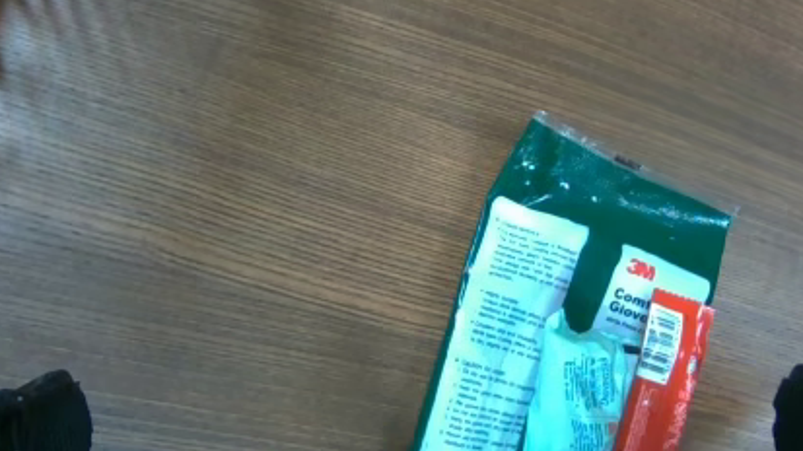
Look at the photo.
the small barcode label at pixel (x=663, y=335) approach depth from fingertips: 15 cm.
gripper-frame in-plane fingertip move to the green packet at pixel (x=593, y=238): Right: 7 cm and down: 9 cm.
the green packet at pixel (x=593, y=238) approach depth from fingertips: 20 cm.
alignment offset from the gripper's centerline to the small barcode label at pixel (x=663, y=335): Right: 10 cm and down: 11 cm.
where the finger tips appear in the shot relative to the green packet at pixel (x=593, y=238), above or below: Below.
